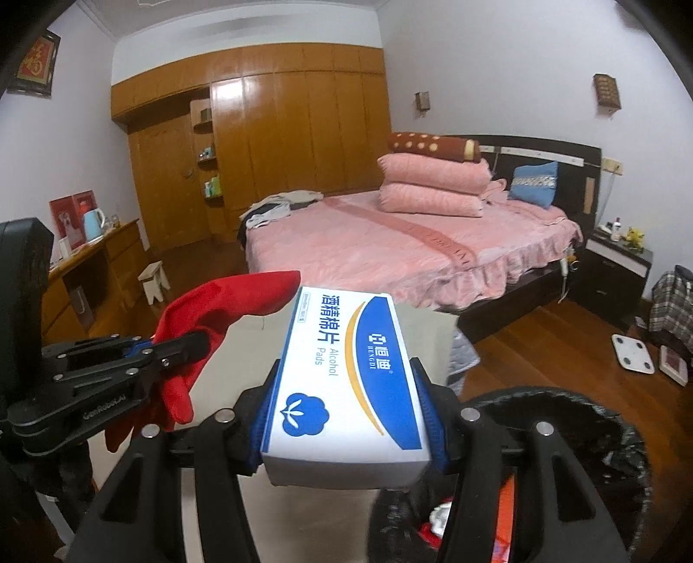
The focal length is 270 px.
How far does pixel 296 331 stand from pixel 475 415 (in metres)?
0.08

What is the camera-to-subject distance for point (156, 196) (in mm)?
2809

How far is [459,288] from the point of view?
0.91m

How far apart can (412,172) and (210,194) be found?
2612 millimetres

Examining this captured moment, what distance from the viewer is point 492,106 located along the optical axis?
1674mm

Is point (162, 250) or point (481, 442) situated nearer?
point (481, 442)

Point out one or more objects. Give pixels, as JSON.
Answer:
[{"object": "black-lined trash bin", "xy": [607, 416]}]

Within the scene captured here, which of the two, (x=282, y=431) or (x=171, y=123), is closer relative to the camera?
(x=282, y=431)

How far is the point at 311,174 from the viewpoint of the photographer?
3119 millimetres

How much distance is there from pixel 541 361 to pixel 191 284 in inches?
101.84

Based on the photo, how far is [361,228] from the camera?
1212 millimetres

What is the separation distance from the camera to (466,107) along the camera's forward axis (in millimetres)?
1943

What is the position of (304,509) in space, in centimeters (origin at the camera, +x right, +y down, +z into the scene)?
(-4.3, 21.5, 20.2)

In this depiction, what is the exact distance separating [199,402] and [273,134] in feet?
10.57

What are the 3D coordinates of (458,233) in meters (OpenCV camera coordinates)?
(0.492, -0.272, 1.080)

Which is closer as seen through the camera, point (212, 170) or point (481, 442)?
point (481, 442)

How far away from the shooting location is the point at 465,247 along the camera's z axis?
3.100ft

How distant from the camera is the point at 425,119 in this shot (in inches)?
99.90
